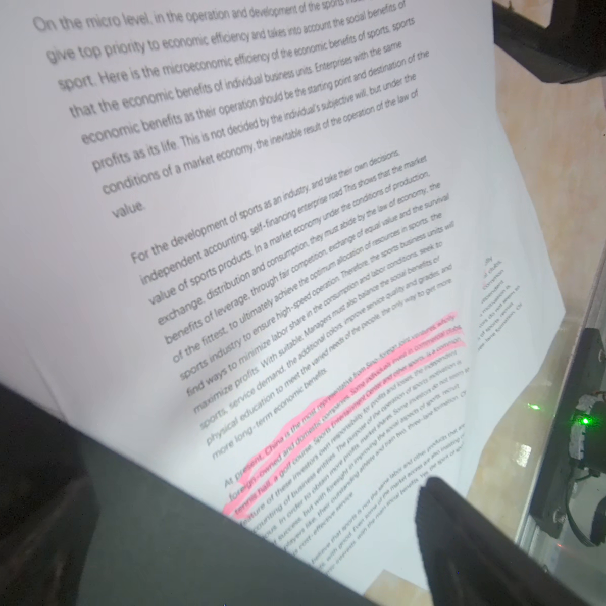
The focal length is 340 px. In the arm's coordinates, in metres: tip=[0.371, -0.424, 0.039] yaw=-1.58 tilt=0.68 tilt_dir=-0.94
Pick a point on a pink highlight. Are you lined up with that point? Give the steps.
Pink highlight: pixel (292, 440)
Going straight down, the gripper lands at: (205, 452)
Error right in the image ≈ 0.039 m
Error up in the image ≈ -0.006 m (measured in the arm's xy plane; from this camera angle, the point appears above the landing spot)
Image right, in the arm's axes = (cos(yaw), sin(yaw)) = (cos(-1.58), sin(-1.58)) = (-0.009, -1.000)
Image up, in the arm's axes = (-sin(yaw), cos(yaw)) = (1.000, -0.009)
Move = error right × image right + error up × image up = 0.039 × (-0.009, -1.000) + (-0.006) × (1.000, -0.009) = (-0.006, -0.039) m
New position = tip + move = (0.371, -0.424) + (-0.006, -0.039) = (0.365, -0.463) m
Distance to move = √((-0.006)² + (-0.039)²) = 0.039 m
Lined up (within 0.02 m)? 0.039 ≥ 0.02, so no
